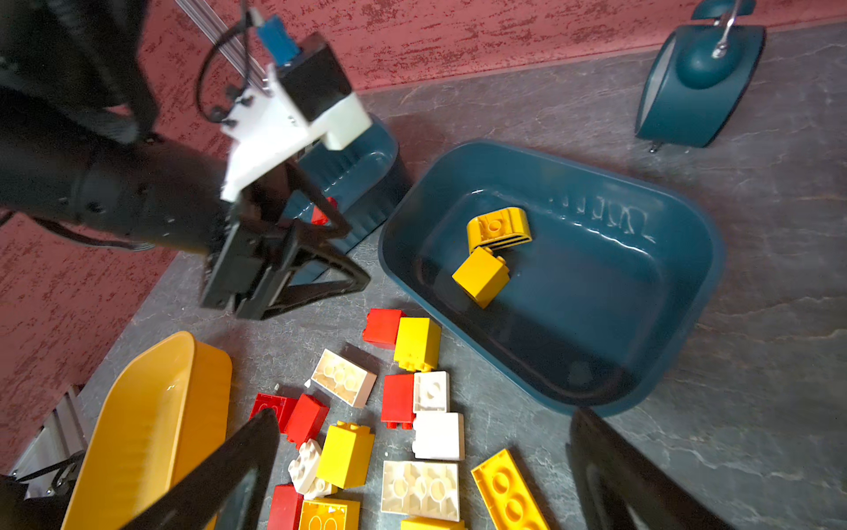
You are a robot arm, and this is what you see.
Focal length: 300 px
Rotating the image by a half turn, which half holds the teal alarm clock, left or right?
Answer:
left
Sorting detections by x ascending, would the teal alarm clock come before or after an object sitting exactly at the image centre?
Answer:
after
